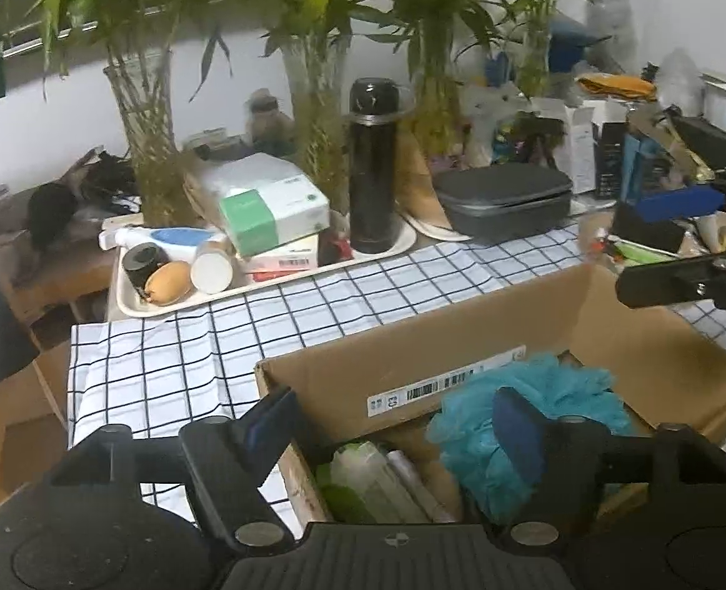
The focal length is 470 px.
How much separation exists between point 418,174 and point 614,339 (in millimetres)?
409

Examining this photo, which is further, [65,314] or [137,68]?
[65,314]

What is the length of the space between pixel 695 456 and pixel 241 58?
1.231m

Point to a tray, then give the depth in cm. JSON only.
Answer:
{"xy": [163, 305], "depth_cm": 55.3}

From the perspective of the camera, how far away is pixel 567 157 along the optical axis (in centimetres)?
75.2

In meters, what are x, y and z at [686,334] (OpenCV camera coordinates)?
(0.215, 0.027, 0.253)

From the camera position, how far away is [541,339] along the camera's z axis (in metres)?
0.337

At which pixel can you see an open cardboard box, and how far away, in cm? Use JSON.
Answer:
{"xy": [588, 311], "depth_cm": 33.6}

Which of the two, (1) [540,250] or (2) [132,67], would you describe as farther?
(1) [540,250]

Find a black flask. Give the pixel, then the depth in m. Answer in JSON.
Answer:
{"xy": [373, 167], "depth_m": 0.589}

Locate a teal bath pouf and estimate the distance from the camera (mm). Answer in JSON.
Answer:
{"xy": [550, 386], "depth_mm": 258}

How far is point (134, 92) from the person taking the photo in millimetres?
549

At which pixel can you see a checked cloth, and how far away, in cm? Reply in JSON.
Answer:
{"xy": [182, 355], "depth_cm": 49.6}

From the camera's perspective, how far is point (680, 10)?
99.6cm

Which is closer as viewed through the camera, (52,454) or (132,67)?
(132,67)

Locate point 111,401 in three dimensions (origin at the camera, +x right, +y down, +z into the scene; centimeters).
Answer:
(-27.0, 11.3, 43.5)

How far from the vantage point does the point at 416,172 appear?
64.9cm

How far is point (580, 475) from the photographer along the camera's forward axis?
7.2 cm

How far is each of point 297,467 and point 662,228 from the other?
0.660m

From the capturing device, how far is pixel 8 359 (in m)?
0.516

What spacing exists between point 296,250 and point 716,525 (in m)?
0.583

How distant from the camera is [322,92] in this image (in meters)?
0.640
